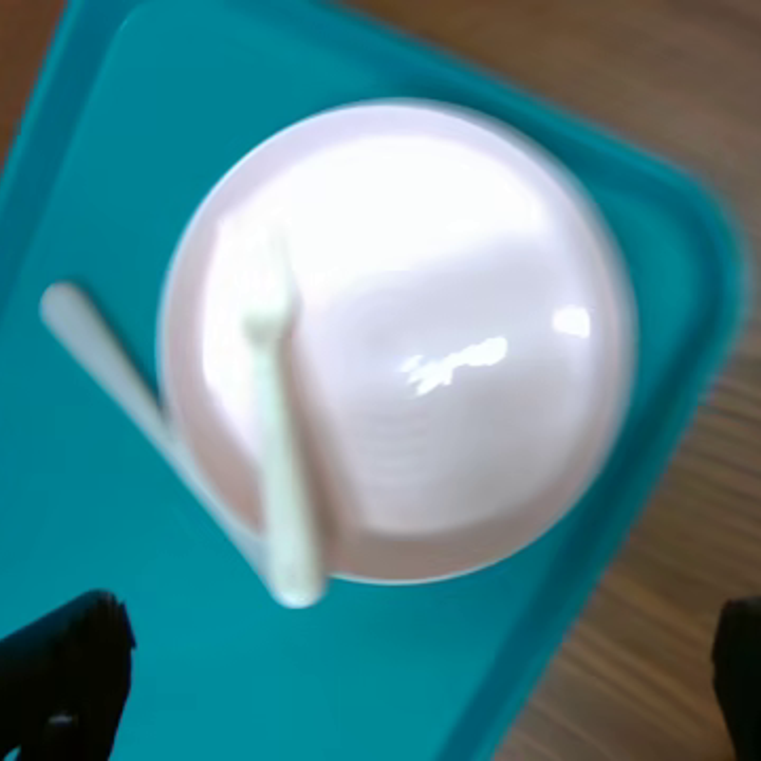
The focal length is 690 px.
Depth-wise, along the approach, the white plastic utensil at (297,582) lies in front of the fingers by 0.139 m.
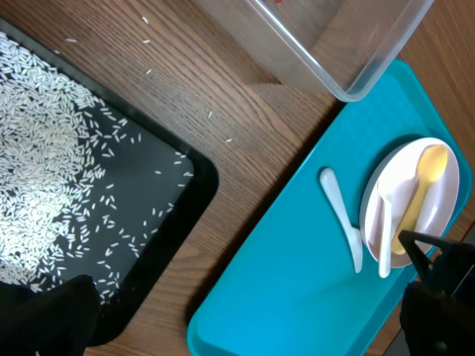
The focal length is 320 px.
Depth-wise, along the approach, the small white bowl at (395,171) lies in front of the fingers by 0.311 m.
